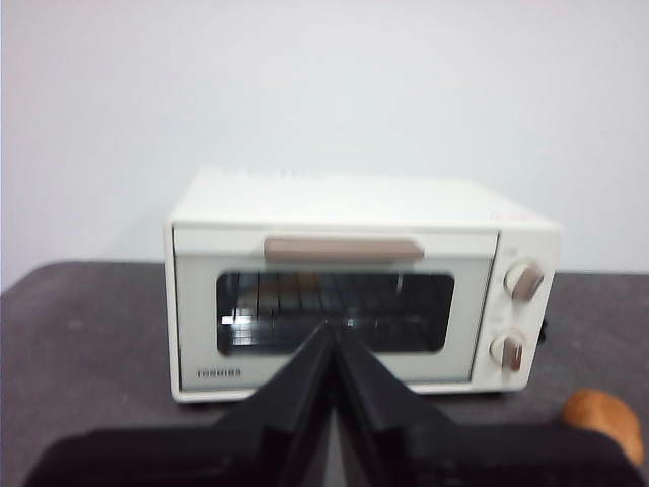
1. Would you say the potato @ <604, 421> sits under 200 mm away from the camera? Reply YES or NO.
NO
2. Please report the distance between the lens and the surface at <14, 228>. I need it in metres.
0.76 m
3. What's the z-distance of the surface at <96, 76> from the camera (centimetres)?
69 cm
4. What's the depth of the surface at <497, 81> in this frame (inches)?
29 in
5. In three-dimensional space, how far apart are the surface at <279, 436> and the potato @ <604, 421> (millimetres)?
438 mm
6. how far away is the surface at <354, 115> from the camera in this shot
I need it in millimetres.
748 mm
